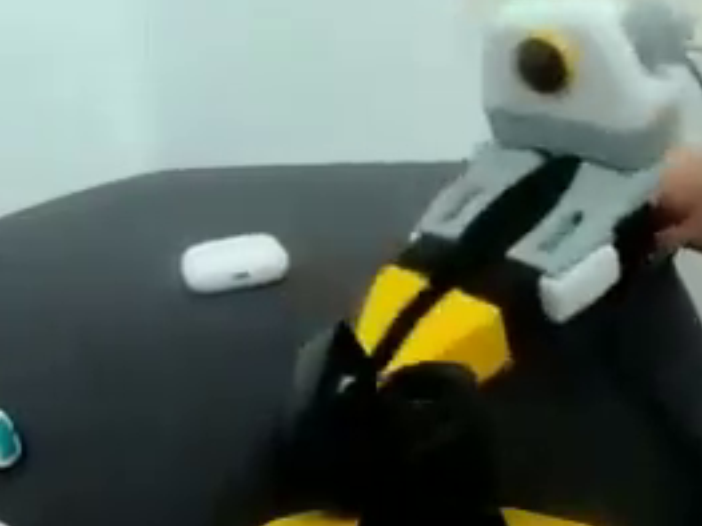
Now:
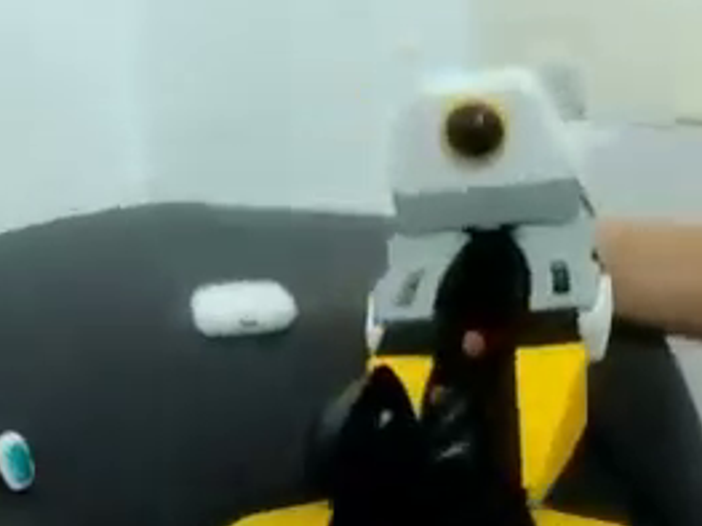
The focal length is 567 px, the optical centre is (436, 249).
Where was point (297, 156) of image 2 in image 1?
[289, 112]
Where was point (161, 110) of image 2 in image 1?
[149, 79]
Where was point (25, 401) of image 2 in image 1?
[14, 381]
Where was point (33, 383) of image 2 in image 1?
[22, 361]
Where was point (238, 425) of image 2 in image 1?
[229, 383]
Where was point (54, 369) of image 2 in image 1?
[44, 343]
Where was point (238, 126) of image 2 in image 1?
[228, 88]
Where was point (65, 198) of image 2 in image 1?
[58, 176]
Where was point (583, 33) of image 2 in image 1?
out of view
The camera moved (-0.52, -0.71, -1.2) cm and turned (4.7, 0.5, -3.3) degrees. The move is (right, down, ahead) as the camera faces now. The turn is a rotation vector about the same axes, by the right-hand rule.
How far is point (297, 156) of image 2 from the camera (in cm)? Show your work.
Match in image 1: (289, 112)
Lens distortion: small
Corrected for the turn = (289, 112) rotated by (-4.7, -0.5, 3.3) degrees = (293, 152)
Shift in x = 293 - 297 = -4 px, too small to triangulate
Depth by eye ≈ 76.5 cm
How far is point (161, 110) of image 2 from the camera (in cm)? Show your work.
Match in image 1: (149, 79)
Lens distortion: too large to triangulate
Depth by eye ≈ 79.3 cm
